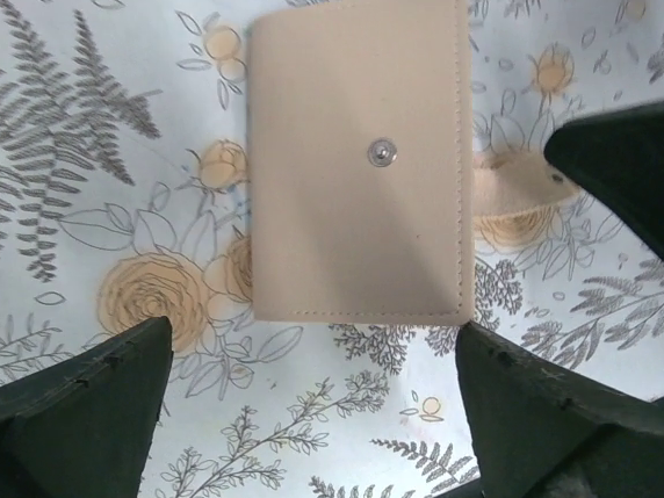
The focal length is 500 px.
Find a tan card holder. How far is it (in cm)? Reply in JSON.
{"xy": [360, 96], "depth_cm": 16.1}
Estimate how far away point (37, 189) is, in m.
0.172
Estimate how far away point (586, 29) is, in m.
0.204
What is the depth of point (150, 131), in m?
0.177
